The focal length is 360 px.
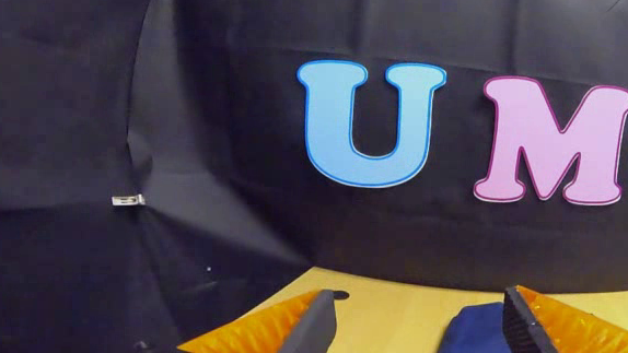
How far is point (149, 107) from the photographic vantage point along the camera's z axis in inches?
34.85

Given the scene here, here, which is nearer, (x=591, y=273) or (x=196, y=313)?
(x=591, y=273)

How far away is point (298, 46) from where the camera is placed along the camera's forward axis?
795mm

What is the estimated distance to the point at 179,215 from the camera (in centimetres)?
93.6

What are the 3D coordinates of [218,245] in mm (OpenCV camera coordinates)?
(-289, 229, 990)

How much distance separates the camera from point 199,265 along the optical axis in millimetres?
974

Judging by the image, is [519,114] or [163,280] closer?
[519,114]

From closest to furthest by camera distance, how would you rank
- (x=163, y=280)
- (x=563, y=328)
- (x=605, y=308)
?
1. (x=563, y=328)
2. (x=605, y=308)
3. (x=163, y=280)

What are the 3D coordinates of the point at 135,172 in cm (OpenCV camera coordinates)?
(-50.4, 0.5, 88.5)

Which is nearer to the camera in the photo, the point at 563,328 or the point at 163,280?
the point at 563,328

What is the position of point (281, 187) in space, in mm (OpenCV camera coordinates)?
(-88, 34, 940)

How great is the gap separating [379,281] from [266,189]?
43.4cm

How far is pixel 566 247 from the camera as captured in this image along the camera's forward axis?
671 millimetres

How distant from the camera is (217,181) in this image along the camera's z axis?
1000 millimetres

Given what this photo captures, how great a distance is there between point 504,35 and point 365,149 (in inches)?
16.97

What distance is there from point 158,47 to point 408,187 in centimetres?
80.1

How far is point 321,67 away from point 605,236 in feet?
2.759

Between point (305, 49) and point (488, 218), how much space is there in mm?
628

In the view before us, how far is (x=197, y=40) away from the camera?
881 mm

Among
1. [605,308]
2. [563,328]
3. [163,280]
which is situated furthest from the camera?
[163,280]

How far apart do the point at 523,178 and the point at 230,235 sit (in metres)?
0.799

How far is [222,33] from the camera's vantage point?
85.7 centimetres

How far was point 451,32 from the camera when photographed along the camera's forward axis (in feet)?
2.131
